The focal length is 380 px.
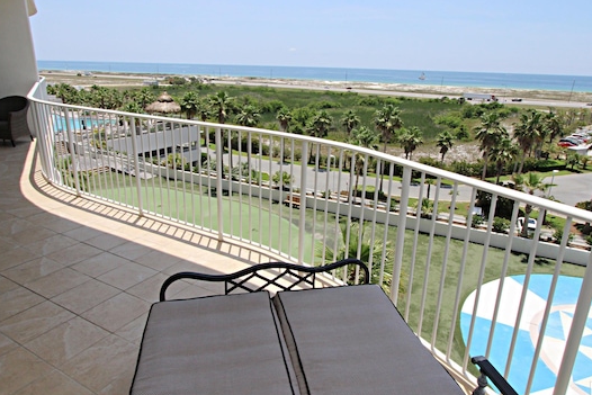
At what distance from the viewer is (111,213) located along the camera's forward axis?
171 inches

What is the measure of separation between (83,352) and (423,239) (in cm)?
2324

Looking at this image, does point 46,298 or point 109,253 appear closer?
point 46,298

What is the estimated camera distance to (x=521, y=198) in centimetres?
159

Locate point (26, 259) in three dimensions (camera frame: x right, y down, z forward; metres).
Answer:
(-2.29, 0.52, 3.29)

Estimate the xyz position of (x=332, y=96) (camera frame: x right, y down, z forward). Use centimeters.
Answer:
(691, -1916, 7088)

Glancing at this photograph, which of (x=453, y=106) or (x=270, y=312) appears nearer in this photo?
(x=270, y=312)

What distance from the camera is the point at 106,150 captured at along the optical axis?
14.8 feet

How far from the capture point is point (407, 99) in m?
70.2

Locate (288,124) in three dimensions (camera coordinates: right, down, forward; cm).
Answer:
(-84, -858, 4410)

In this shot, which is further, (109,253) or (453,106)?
(453,106)

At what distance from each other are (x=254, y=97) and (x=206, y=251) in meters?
63.4

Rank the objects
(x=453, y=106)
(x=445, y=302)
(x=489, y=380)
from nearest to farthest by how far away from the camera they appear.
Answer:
(x=489, y=380)
(x=445, y=302)
(x=453, y=106)

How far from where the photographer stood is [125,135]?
4.03 m

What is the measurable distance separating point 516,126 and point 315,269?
42.5 meters

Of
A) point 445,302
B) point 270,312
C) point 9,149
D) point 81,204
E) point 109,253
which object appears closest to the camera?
point 270,312

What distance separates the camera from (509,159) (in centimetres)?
3374

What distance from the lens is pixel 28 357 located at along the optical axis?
7.18ft

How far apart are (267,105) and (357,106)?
15.7 metres

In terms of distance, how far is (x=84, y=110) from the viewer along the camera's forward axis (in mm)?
4101

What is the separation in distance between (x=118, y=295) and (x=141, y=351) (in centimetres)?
146

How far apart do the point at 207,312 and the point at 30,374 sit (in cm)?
113

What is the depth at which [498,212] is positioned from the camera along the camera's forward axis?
29912mm
